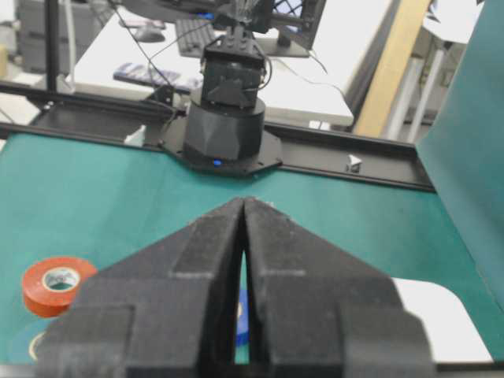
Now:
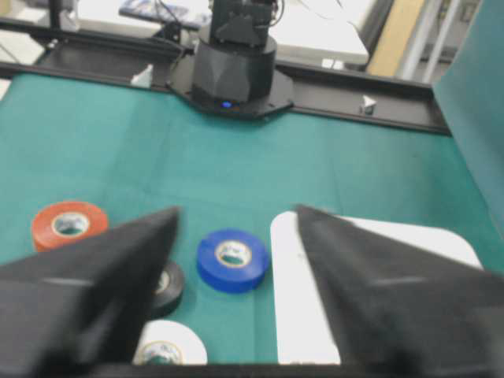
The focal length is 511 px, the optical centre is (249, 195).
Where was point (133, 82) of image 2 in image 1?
[126, 141]
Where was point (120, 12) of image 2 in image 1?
[115, 77]
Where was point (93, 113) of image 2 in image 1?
[86, 171]
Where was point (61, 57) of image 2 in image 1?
[56, 118]
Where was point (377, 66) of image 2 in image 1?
[363, 127]
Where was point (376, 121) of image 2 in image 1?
[362, 179]
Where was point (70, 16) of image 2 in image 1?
[66, 79]
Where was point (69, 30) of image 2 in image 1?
[65, 93]
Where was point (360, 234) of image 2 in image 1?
on the gripper
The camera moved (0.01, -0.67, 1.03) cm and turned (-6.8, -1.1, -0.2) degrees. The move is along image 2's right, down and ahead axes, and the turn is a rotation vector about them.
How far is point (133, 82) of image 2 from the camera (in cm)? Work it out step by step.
Match in image 1: (126, 141)
Lens distortion: small
Without the rotation = (126, 141) rotated by (6.8, 1.1, 0.2) degrees = (134, 79)
Disparity in y = 79 - 82 = -3 px, too small to triangulate
Depth ≈ 76.4 cm
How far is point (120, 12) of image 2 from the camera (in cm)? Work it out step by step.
Match in image 1: (115, 77)
Lens distortion: small
Without the rotation = (115, 77) rotated by (6.8, 1.1, 0.2) degrees = (121, 11)
Disparity in x = 121 - 120 = 1 px, too small to triangulate
Depth ≈ 110.3 cm
